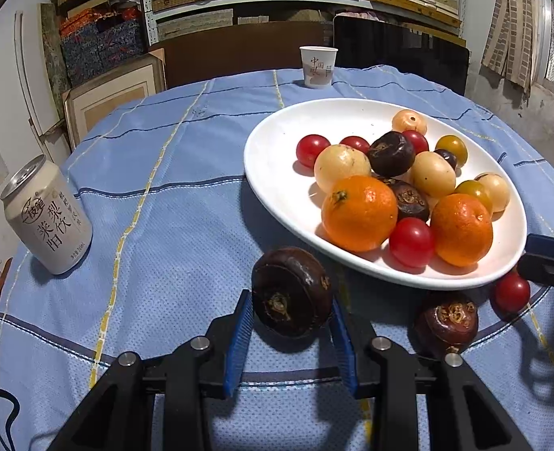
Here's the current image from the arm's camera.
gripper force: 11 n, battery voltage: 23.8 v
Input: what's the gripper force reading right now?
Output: 11 n
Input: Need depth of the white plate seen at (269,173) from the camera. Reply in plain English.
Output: Roughly 7.2 inches.
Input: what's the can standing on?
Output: the blue tablecloth
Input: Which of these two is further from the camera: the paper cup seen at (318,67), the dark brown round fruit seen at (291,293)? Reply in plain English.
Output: It's the paper cup.
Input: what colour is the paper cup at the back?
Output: mostly white
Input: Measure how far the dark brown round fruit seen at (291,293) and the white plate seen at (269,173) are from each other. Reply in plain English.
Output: Straight line: 4.2 inches.
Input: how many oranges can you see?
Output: there are two oranges.
